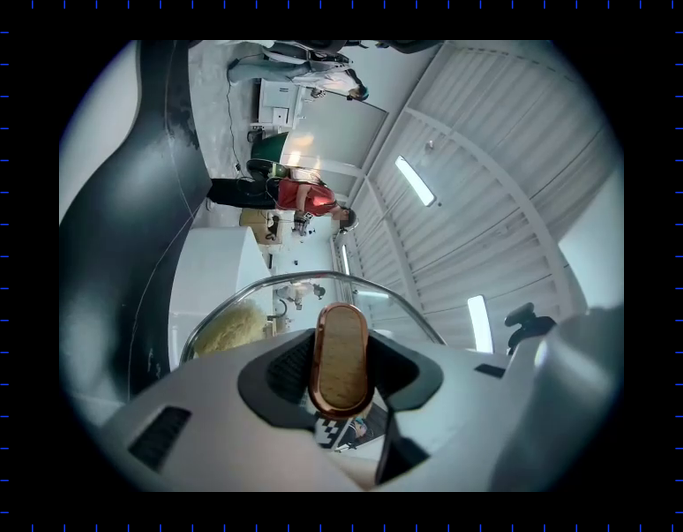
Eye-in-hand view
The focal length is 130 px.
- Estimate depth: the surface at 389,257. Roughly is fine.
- 9 feet
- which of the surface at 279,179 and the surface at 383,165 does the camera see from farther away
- the surface at 383,165
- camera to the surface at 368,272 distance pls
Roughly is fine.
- 12 feet
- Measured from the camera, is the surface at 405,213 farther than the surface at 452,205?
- yep
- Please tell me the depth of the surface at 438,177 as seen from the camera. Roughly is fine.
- 5 feet
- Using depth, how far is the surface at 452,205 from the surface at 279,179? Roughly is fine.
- 7 feet
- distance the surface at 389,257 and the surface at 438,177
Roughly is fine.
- 6 feet
